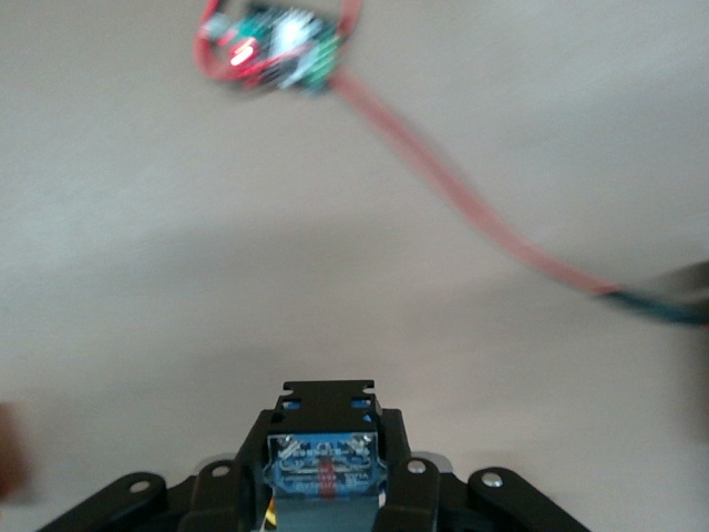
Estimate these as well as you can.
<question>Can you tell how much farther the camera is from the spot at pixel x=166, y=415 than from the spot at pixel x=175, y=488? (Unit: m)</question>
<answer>0.156 meters.</answer>
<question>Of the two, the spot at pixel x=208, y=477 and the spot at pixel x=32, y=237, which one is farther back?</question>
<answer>The spot at pixel x=32, y=237.</answer>
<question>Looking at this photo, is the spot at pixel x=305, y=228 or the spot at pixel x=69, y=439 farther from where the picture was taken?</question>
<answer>The spot at pixel x=69, y=439.</answer>
